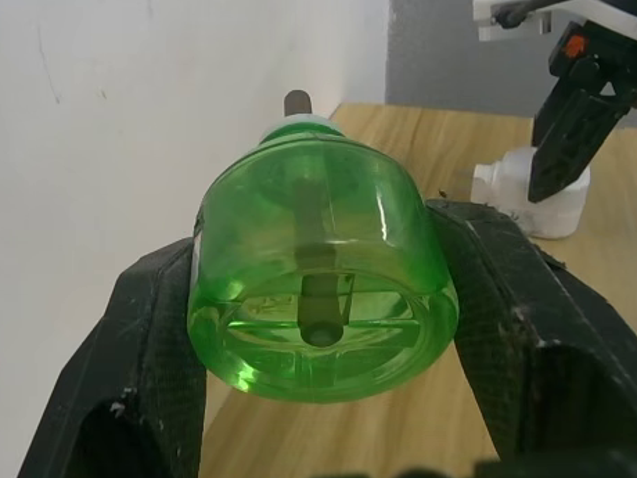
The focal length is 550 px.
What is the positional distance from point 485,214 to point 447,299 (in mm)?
17

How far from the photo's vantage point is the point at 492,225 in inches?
3.35

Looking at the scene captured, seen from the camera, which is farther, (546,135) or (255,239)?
(546,135)

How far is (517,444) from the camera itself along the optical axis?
0.072 m

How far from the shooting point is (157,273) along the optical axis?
3.20 inches

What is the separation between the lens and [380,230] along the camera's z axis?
81mm

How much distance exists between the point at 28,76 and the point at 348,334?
0.733 ft

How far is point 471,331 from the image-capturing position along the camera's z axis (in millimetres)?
83

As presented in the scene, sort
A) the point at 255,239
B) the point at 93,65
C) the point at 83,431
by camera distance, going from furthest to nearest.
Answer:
1. the point at 93,65
2. the point at 255,239
3. the point at 83,431

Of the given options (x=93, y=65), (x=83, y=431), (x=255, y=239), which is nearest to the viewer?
(x=83, y=431)

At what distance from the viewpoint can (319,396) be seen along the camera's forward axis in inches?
3.77

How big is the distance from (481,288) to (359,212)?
0.020m

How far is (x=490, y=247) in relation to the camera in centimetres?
7.9

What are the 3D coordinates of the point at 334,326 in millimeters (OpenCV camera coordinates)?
(2, 13, 85)

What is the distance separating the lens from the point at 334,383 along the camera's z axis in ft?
0.312

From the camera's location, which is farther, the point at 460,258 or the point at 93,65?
the point at 93,65

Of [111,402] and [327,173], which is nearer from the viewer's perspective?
[111,402]

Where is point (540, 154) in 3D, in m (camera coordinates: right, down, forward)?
(0.134, -0.052, 0.337)

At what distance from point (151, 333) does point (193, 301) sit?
12 millimetres

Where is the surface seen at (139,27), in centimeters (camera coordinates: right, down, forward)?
(-10.7, -12.7, 30.8)

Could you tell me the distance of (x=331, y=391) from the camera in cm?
9.5

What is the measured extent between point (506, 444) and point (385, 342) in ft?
0.076

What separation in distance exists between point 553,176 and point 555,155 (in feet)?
0.044
